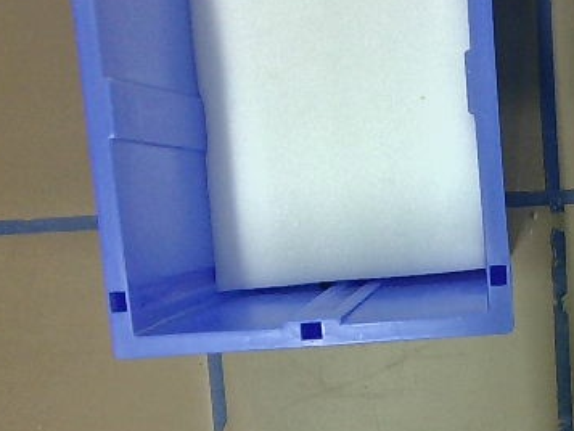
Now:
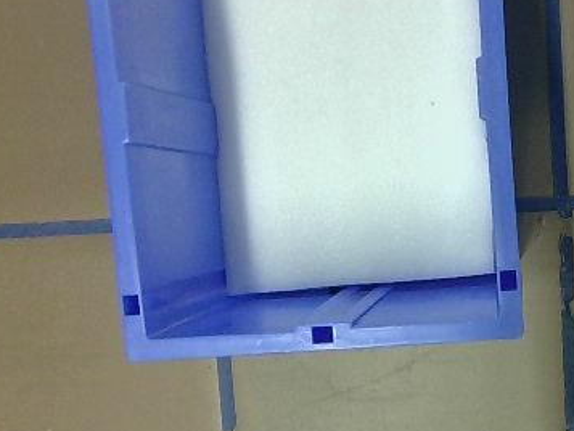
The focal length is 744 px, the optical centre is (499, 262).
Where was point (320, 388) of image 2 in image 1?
[312, 384]
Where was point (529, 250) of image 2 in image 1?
[520, 245]
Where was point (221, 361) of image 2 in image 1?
[211, 357]
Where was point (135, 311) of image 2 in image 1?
[122, 308]
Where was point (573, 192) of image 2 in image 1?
[564, 186]
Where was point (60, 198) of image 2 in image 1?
[48, 194]
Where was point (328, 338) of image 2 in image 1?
[317, 334]
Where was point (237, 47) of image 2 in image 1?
[224, 41]
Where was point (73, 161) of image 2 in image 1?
[60, 157]
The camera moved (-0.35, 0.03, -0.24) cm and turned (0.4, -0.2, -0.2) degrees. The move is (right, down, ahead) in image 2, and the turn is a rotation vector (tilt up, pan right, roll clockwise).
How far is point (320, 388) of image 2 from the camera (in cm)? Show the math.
Same point in image 1: (312, 384)
Lens distortion: small
Corrected for the turn = (312, 384) rotated by (-0.4, 0.2, 0.2) degrees = (314, 389)
Disparity in x = 314 - 320 = -6 px, too small to triangulate
Depth by eye ~ 52.0 cm
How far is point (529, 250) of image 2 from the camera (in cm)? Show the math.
Same point in image 1: (520, 245)
Lens distortion: small
Corrected for the turn = (520, 245) rotated by (-0.4, 0.2, 0.2) degrees = (523, 250)
Disparity in x = 523 - 529 = -6 px, too small to triangulate
Depth by eye ~ 50.7 cm
